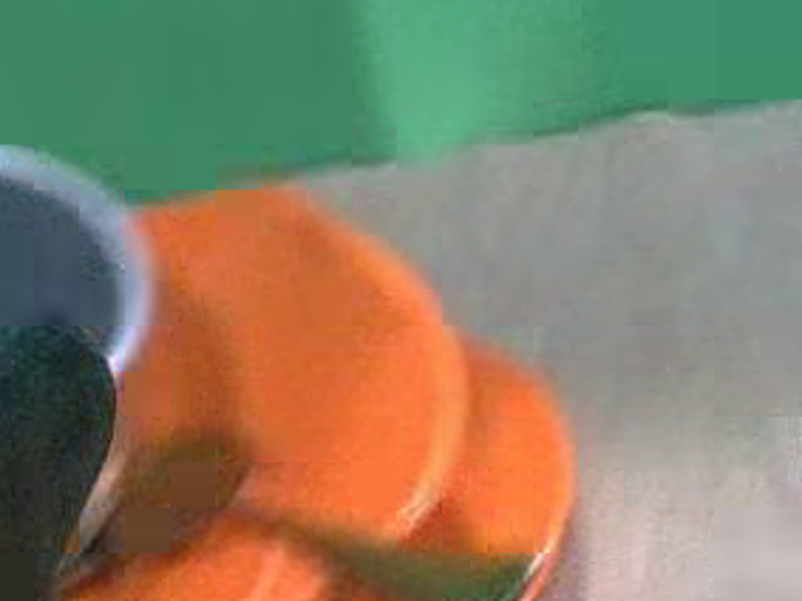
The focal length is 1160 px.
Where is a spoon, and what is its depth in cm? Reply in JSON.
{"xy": [185, 480], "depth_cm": 28.1}
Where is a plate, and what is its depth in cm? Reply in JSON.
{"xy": [298, 338], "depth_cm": 28.9}
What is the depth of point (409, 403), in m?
0.253
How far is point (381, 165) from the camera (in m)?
0.450
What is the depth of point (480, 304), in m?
0.377
